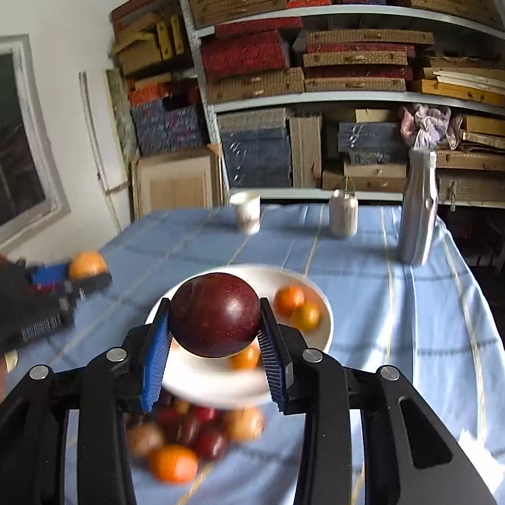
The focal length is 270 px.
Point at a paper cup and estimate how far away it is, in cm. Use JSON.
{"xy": [246, 202], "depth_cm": 60.3}
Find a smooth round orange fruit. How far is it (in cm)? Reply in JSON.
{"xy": [172, 462], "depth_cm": 17.3}
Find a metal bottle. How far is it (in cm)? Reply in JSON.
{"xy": [419, 211], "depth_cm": 35.7}
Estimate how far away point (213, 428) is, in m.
0.219
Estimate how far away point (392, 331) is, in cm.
29.2
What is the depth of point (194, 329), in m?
0.100
